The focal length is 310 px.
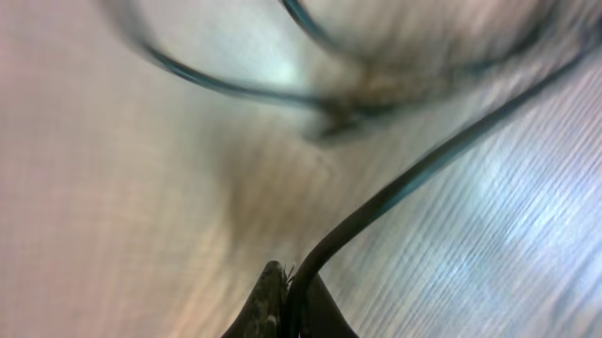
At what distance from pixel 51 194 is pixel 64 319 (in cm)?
7.8

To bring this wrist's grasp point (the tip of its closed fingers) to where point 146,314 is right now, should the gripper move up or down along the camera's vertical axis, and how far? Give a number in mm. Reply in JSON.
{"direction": "down", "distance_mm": 50}

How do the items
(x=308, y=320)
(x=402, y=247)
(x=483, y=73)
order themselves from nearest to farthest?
(x=308, y=320)
(x=483, y=73)
(x=402, y=247)

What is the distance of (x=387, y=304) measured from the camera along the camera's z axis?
160 mm

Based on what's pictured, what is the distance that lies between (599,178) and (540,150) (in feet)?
0.099

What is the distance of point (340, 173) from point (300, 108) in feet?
0.118

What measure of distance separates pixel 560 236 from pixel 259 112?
15.5 cm

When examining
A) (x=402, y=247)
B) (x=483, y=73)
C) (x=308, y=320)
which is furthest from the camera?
(x=402, y=247)

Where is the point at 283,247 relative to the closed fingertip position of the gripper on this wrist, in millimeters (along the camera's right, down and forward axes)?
(-7, 6, 62)

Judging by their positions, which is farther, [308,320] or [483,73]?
[483,73]

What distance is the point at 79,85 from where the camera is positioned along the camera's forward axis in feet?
0.479

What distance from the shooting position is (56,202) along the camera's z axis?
16.1 cm

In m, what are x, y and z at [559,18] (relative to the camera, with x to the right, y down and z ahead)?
(0.107, -0.061, 0.124)

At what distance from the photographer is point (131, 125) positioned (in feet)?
0.487

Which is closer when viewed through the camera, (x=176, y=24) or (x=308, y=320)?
(x=308, y=320)

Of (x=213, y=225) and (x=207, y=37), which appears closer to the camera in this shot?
(x=207, y=37)

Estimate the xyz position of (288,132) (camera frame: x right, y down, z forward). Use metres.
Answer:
(-0.005, -0.016, 0.143)

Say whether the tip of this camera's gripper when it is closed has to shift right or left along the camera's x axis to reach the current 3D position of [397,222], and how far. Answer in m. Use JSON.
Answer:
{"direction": "right", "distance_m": 0.049}

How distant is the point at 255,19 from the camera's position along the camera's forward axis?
0.437ft

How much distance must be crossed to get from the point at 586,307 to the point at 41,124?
11.35 inches

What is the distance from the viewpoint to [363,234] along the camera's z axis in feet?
0.499

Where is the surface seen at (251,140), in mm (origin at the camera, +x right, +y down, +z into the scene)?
(-22, -13, 145)

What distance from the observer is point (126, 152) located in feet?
0.498

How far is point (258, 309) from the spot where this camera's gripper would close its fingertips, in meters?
0.031

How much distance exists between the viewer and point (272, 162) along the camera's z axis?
0.147 m

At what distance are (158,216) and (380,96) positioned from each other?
0.126m

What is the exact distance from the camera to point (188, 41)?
13.7 centimetres
